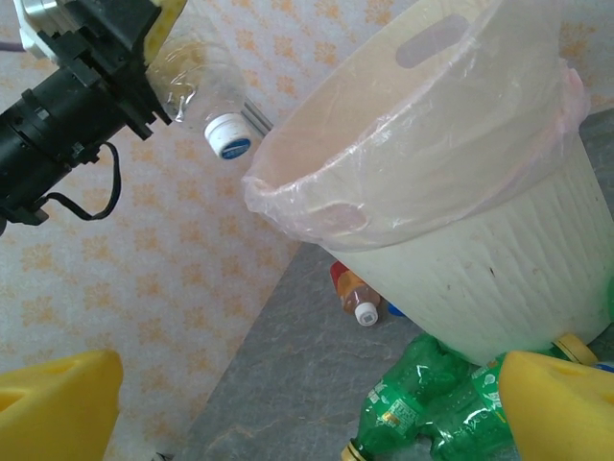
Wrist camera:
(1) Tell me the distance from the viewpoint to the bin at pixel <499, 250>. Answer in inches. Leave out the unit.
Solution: 10.6
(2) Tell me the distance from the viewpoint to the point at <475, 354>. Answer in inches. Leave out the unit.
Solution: 14.6
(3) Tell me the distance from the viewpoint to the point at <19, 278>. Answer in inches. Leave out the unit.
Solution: 25.4
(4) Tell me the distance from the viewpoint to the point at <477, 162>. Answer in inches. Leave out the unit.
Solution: 8.8
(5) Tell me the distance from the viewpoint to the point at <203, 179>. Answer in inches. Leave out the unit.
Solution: 34.2
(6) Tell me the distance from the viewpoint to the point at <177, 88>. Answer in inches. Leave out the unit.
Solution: 12.4
